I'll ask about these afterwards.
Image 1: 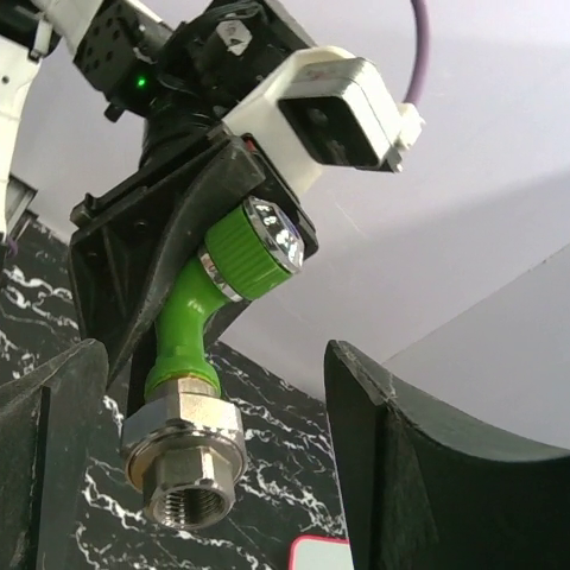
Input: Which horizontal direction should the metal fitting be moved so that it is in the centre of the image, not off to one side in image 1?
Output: Right.
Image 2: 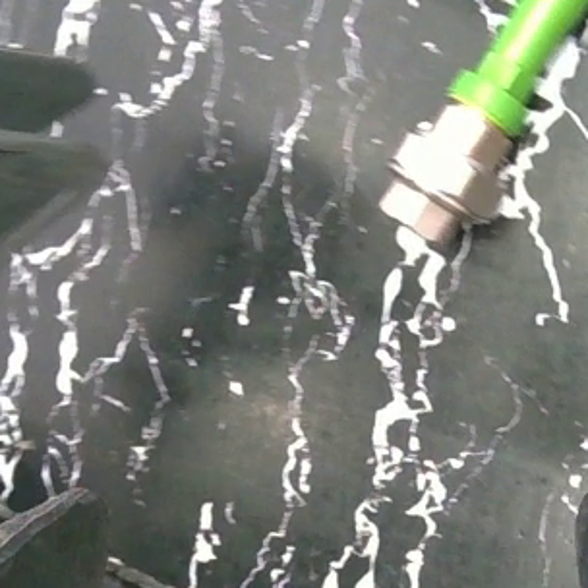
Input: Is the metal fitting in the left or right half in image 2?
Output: Right.
